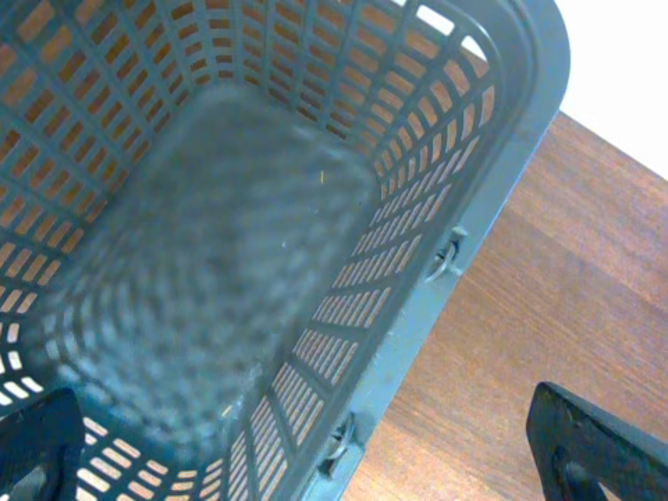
Do you know how far the fingertips are from the grey basket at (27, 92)? Roughly is fine.
Answer: 308 mm
